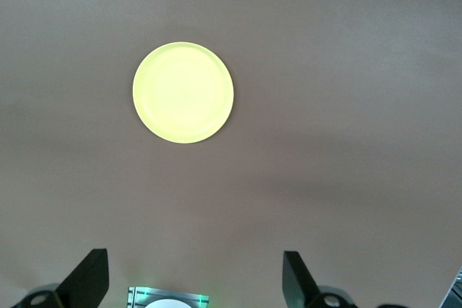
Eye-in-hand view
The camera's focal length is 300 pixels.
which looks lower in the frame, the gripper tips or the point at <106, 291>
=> the point at <106, 291>
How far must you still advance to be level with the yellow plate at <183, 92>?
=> 414 millimetres
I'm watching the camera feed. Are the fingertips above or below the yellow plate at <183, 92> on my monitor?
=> below
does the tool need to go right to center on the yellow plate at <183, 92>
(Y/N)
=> N
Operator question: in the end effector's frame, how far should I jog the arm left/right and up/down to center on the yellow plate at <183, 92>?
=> 50 millimetres left and 121 millimetres up
